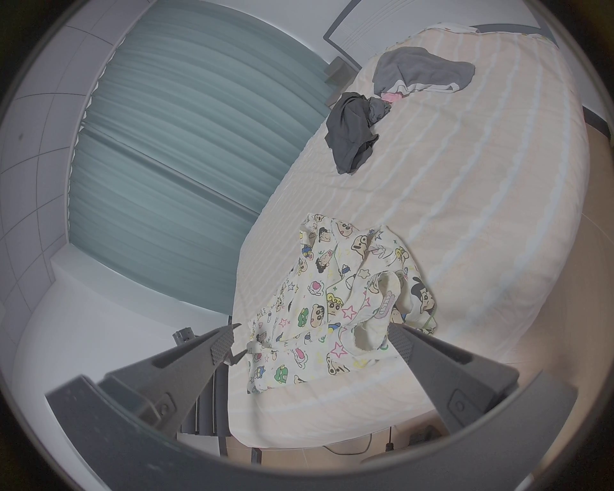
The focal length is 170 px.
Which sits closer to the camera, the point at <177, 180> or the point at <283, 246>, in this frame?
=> The point at <283, 246>.
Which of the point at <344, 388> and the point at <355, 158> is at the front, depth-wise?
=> The point at <344, 388>.
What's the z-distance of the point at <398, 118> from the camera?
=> Around 38.7 centimeters.
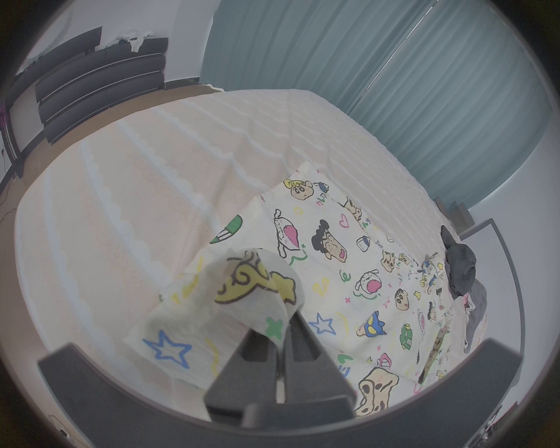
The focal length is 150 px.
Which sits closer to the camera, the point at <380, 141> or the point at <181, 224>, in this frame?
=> The point at <181, 224>.
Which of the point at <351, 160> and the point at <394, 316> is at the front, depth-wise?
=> The point at <394, 316>.
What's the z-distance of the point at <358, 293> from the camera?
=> Around 17.1 centimeters.
